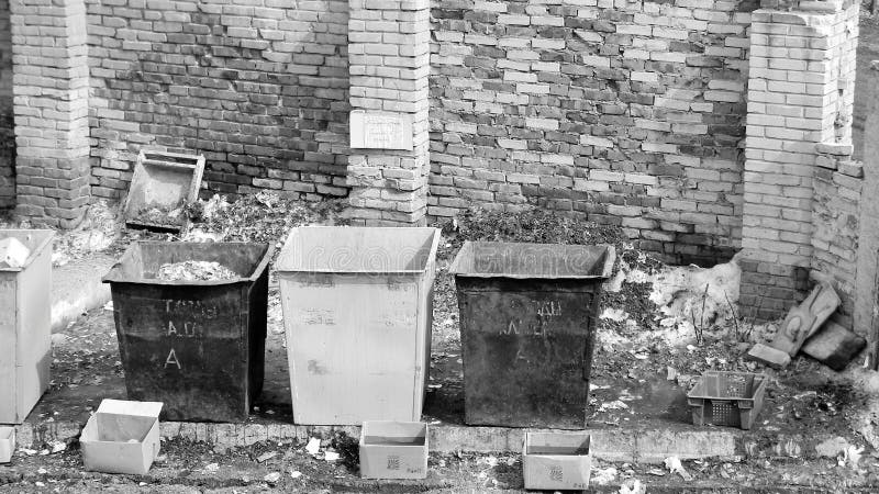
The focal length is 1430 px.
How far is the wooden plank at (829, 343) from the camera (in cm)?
860.9
